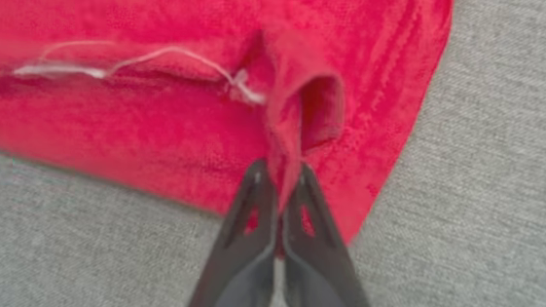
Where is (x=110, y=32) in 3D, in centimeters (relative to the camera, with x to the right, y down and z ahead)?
(-5.6, -4.2, 16.1)

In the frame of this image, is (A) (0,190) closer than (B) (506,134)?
No

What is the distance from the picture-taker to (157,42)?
0.514ft

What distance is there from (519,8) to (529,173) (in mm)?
52

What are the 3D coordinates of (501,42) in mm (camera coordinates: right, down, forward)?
(69, -34, 145)

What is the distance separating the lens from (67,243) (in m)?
0.155

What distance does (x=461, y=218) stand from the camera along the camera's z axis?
0.447 ft

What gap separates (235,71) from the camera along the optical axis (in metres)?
0.145

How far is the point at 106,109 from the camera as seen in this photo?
0.510ft

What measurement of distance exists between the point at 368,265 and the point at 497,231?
0.120 feet

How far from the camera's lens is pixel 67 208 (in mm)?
157

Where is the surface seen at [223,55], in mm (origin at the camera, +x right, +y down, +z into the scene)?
(-16, -31, 149)

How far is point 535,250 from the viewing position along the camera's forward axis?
5.19 inches

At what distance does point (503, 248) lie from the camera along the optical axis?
0.133 meters

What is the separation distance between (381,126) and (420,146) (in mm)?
13

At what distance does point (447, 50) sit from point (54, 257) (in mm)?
141

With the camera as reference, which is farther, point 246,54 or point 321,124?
point 246,54

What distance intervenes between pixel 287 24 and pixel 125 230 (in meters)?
0.083

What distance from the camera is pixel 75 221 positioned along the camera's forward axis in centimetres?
15.6

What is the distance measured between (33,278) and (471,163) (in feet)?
0.464
